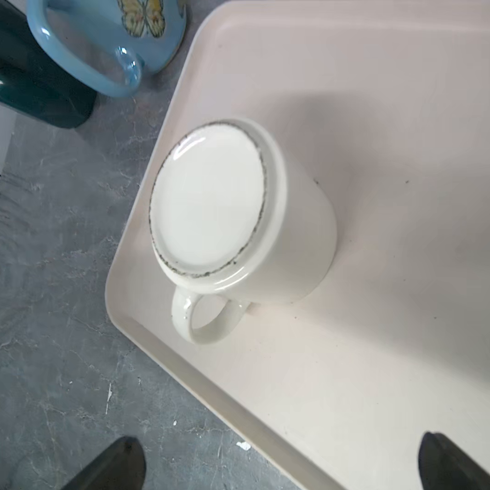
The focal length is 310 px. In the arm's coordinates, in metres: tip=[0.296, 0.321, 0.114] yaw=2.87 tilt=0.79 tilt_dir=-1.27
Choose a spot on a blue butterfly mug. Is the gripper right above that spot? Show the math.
Blue butterfly mug: pixel (138, 29)
Spot straight below the gripper: (358, 393)
Gap right in the picture: about -0.158 m
Gap up in the picture: about 0.266 m
Picture right, in the arm's axes = (cos(yaw), sin(yaw)) = (cos(2.87), sin(2.87)) = (-0.963, 0.268)
Picture up, in the arm's axes = (-sin(yaw), cos(yaw)) = (-0.268, -0.963)
Move = gap right * picture right + gap up * picture up = -0.158 * (-0.963, 0.268) + 0.266 * (-0.268, -0.963) = (0.081, -0.299) m
New position = tip + move = (0.296, 0.321) + (0.081, -0.299) = (0.377, 0.022) m
Length of the move = sqrt(0.081^2 + (-0.299)^2) = 0.310 m
Lined up (within 0.02 m)? 0.310 >= 0.02, so no
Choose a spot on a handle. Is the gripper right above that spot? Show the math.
Handle: pixel (214, 330)
Spot straight below the gripper: (358, 393)
Gap right in the picture: about -0.095 m
Gap up in the picture: about 0.034 m
Picture right, in the arm's axes = (cos(yaw), sin(yaw)) = (cos(2.87), sin(2.87)) = (-0.963, 0.268)
Picture up, in the arm's axes = (-sin(yaw), cos(yaw)) = (-0.268, -0.963)
Move = gap right * picture right + gap up * picture up = -0.095 * (-0.963, 0.268) + 0.034 * (-0.268, -0.963) = (0.082, -0.058) m
New position = tip + move = (0.296, 0.321) + (0.082, -0.058) = (0.378, 0.263) m
Length of the move = sqrt(0.082^2 + (-0.058)^2) = 0.100 m
Lined up (within 0.02 m)? 0.100 >= 0.02, so no
